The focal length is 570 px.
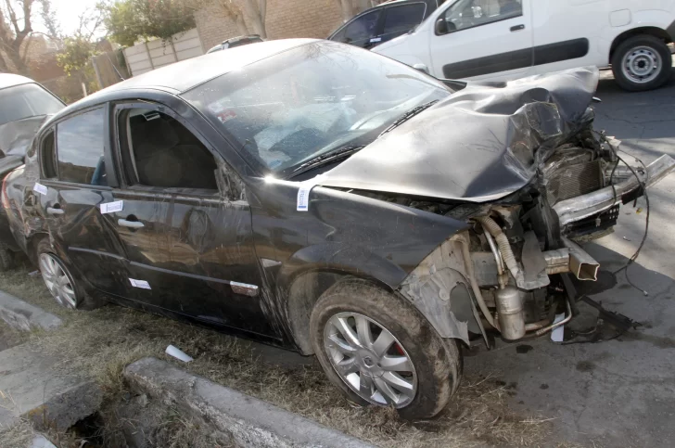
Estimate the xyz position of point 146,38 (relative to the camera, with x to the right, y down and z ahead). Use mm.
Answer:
(-7720, -7513, 23094)

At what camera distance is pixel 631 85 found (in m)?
7.13

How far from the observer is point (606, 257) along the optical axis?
3.77m

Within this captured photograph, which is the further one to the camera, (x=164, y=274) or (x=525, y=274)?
(x=164, y=274)

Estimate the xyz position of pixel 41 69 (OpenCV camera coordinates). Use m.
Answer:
(-16.57, -8.66, 31.88)

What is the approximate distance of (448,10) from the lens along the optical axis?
312 inches

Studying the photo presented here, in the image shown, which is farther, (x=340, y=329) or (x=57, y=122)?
(x=57, y=122)

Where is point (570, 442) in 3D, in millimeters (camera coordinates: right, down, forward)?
(996, 934, 2434)

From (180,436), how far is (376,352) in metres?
1.22

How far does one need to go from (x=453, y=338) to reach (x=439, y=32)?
642 cm

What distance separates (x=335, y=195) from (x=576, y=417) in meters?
1.48

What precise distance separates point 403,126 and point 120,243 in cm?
198

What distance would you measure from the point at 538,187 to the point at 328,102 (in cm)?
138

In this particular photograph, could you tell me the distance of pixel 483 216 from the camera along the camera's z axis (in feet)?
8.48

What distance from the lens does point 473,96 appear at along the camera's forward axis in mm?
3463

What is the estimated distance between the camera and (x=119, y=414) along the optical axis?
345cm

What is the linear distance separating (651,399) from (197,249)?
93.5 inches

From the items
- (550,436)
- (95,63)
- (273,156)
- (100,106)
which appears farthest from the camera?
(95,63)

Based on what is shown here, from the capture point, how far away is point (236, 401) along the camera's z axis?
9.55ft

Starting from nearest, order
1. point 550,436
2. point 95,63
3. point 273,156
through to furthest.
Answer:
point 550,436 → point 273,156 → point 95,63

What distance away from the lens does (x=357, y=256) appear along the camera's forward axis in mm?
2490

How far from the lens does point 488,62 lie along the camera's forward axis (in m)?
7.70

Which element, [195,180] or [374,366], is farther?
[195,180]
